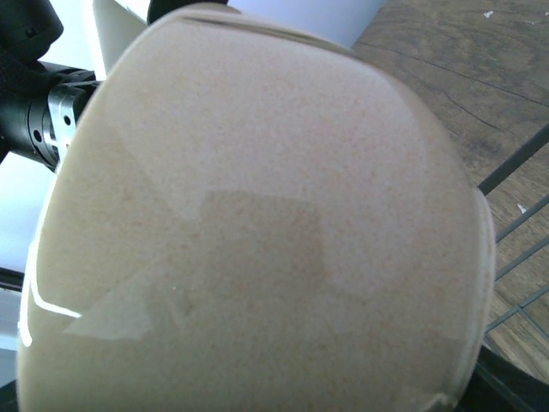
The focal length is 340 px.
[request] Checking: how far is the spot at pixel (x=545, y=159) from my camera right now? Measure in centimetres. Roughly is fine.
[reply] 26 cm.
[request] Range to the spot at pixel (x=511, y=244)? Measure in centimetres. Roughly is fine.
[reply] 25 cm.
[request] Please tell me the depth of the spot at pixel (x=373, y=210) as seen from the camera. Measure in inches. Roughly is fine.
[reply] 2 in.
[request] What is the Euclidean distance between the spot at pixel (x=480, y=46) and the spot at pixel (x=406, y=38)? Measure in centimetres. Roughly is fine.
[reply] 12 cm.
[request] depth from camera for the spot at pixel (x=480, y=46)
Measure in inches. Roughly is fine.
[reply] 14 in.
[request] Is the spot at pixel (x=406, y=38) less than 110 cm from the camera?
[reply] Yes.
